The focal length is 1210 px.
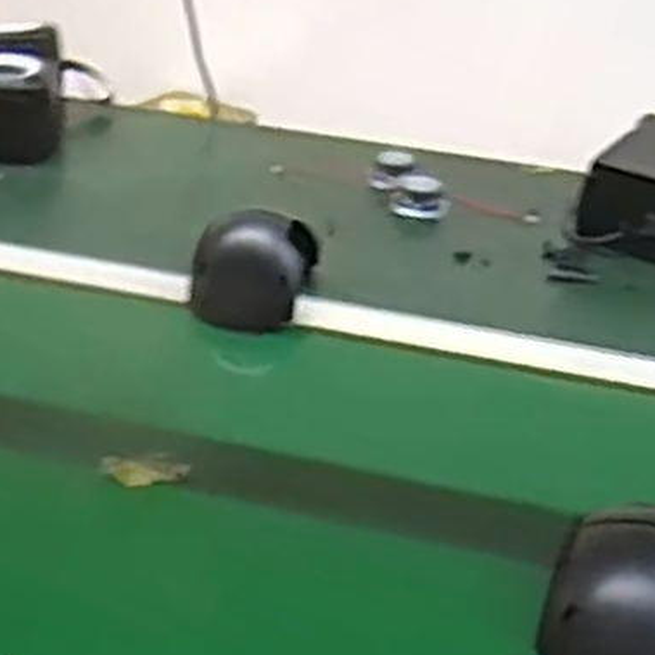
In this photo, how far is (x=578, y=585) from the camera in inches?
25.89

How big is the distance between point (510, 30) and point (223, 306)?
1.769 metres

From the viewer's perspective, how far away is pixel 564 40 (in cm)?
251.5

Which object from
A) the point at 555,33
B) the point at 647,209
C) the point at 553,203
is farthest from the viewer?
the point at 555,33

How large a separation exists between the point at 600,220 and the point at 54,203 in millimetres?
564

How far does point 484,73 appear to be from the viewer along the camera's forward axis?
263.5 centimetres

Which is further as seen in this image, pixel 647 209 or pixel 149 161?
pixel 149 161

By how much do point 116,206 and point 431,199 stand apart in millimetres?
343

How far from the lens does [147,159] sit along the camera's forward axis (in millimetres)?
1339

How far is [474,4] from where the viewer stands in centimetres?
254.6

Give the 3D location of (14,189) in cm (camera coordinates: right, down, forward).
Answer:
(-33.4, -14.8, 126.7)

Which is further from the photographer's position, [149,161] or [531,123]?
[531,123]

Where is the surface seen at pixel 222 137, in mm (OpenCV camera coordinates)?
(-121, -218, 1372)

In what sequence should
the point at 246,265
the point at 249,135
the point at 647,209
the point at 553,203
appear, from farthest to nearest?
1. the point at 249,135
2. the point at 553,203
3. the point at 647,209
4. the point at 246,265

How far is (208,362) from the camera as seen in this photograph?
966mm

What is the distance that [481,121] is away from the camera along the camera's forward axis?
268.7 centimetres

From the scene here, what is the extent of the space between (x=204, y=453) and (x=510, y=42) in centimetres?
194.0

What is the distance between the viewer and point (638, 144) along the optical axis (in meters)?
1.118

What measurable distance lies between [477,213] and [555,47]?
56.76 inches

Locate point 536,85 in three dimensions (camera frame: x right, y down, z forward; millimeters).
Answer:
(448, -520, 2600)

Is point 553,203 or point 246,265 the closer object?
point 246,265

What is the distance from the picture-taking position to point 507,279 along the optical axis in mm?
1085

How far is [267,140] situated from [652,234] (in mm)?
472
